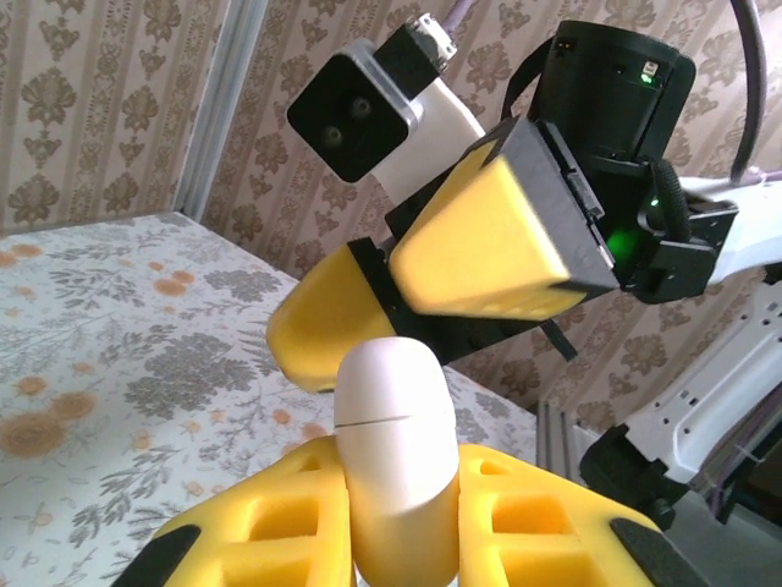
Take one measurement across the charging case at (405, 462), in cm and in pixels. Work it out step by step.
Actual span ~ 1.9 cm
Opposite edges: (343, 469), (459, 457)
Span in the image = sqrt((459 - 343)**2 + (469 - 457)**2) = 117 px
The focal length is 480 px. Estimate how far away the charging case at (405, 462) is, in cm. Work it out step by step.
Distance from the camera = focal length * actual span / span in the image = 480 * 1.9 / 117 = 7.8 cm
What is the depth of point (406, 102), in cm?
18.4
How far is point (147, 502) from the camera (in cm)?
35.7
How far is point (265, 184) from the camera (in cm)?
85.1
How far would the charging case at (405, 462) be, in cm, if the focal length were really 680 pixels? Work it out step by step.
Distance from the camera = focal length * actual span / span in the image = 680 * 1.9 / 117 = 11.0 cm
